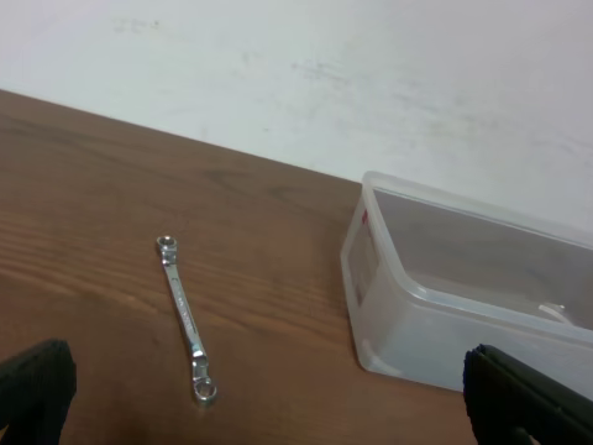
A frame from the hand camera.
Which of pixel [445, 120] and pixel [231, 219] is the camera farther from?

Pixel [445, 120]

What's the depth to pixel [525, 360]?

30.5 centimetres

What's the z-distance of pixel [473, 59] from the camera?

53.4 centimetres

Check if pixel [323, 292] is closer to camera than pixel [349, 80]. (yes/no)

Yes

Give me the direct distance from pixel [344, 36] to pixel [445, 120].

18.5 centimetres

